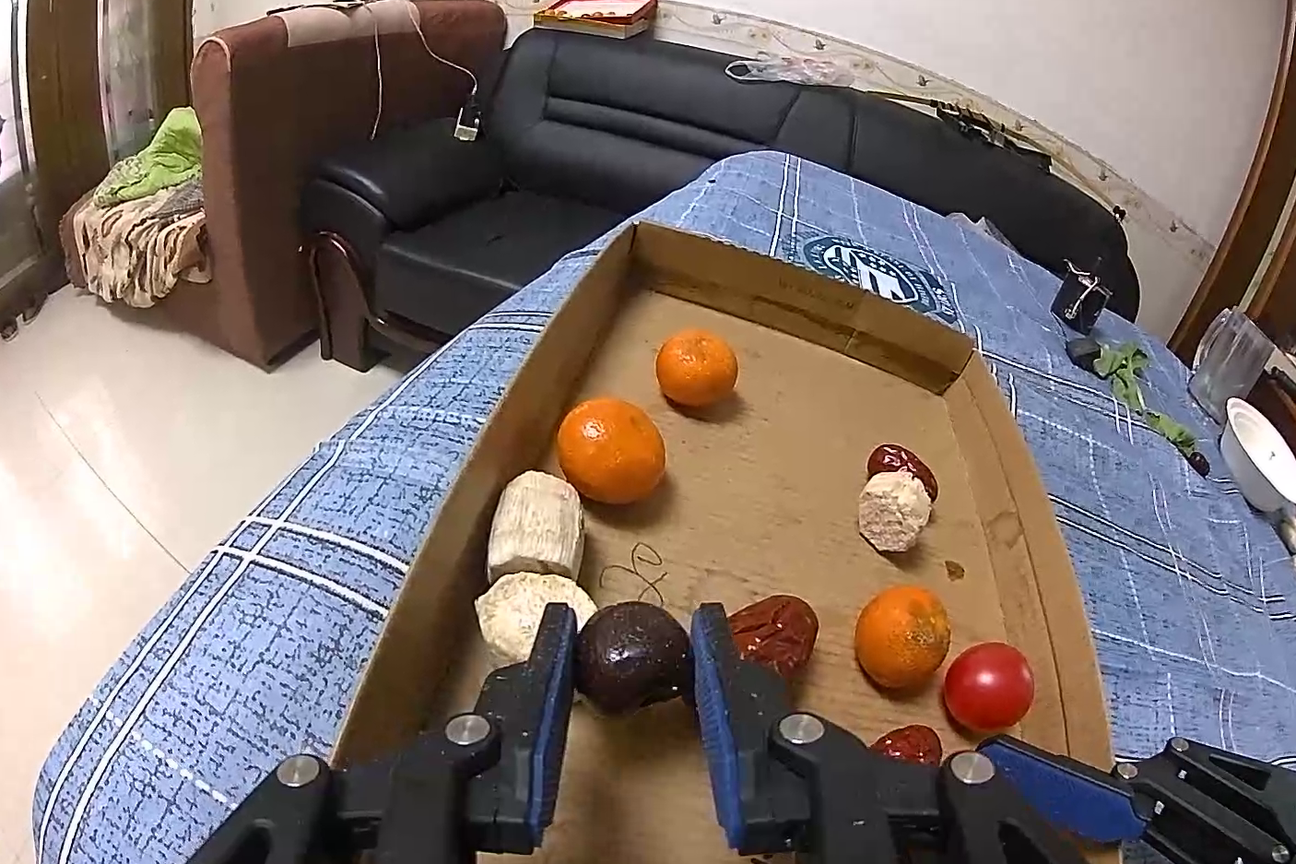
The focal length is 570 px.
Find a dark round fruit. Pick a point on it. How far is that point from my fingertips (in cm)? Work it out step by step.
Where the fingertips would meet: at (633, 619), depth ≈ 13.1 cm
Dark round fruit: at (635, 660), depth ≈ 10.8 cm
Forward = object depth - fingertip depth = 10.8 - 13.1 = -2.3 cm
Right of the fingertips ≈ 0.0 cm
Down from the fingertips ≈ 0.3 cm
Distance = sqrt(forward^2 + right^2 + down^2) = sqrt((-2.3)^2 + 0.0^2 + 0.3^2) = 2.3 cm
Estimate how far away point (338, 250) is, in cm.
112.8
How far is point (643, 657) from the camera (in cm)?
10.9
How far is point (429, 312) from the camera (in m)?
1.12
